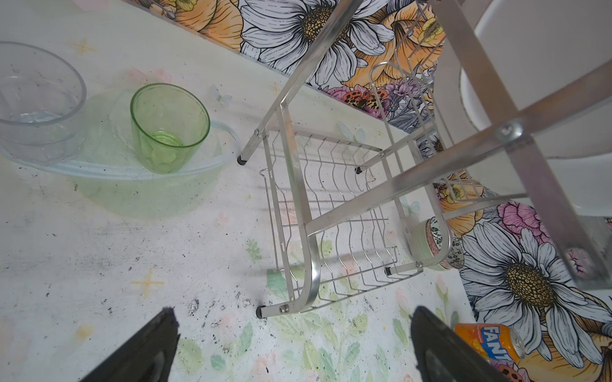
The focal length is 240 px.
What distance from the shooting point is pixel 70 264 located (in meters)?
0.239

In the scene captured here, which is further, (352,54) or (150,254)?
(352,54)

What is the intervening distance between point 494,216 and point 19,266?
979 millimetres

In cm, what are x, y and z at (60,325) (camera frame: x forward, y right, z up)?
(22.1, -23.6, -12.2)

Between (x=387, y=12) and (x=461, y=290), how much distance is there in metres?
0.697

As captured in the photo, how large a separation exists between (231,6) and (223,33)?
0.056 meters

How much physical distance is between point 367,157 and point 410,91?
24.4 centimetres

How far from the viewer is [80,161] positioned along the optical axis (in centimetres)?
27.4

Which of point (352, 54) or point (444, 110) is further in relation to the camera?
point (352, 54)

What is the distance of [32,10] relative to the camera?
30.0cm

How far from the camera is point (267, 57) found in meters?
0.560

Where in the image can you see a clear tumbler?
[25, 97]

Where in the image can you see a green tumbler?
(168, 128)

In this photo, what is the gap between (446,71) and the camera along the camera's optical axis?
0.760 ft

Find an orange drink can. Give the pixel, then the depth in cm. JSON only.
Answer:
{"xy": [490, 340], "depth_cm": 52.2}

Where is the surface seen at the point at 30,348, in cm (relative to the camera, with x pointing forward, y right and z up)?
(20.5, -24.8, -13.3)

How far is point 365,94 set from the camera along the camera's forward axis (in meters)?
0.717

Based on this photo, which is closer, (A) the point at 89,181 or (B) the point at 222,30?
(A) the point at 89,181

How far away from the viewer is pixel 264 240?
0.383 m

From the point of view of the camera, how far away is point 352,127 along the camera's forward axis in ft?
2.202
